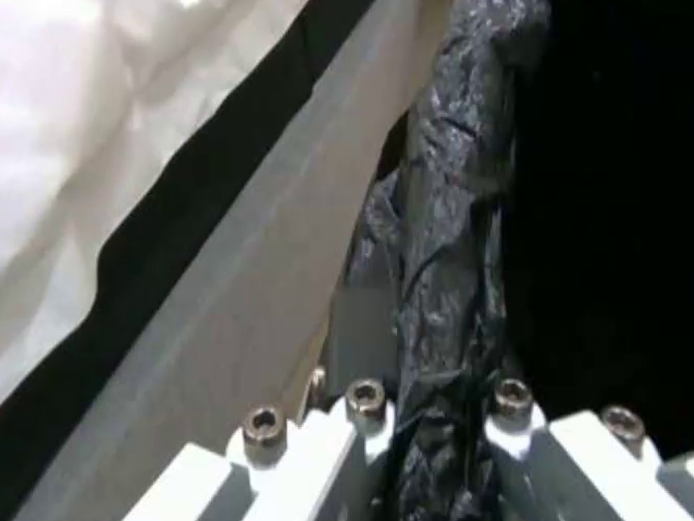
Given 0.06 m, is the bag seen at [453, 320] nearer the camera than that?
no
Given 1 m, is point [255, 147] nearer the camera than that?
yes
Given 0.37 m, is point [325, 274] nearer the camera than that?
no
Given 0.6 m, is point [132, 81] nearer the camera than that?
yes
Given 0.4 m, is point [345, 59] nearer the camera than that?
no
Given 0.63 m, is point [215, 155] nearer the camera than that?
yes
